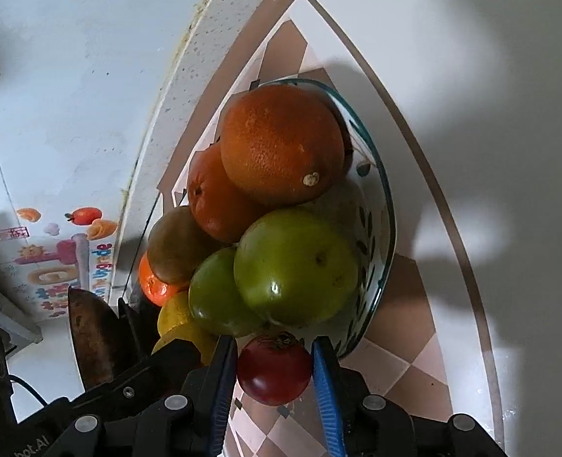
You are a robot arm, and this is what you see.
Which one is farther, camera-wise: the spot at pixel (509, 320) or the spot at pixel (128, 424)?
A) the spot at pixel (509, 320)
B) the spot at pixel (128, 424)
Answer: A
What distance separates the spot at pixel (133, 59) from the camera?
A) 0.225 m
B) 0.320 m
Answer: A
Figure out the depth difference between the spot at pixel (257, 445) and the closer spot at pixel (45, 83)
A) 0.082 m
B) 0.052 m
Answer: B
